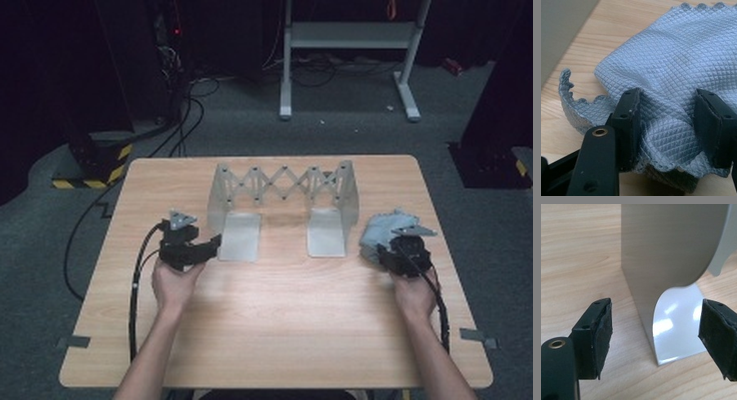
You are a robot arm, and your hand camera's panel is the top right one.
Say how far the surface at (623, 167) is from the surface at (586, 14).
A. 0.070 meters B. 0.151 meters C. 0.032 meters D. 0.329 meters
B

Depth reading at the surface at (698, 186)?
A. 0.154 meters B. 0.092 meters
B

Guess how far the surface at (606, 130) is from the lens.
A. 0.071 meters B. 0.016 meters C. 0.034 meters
A

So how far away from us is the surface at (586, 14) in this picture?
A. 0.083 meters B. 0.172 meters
B

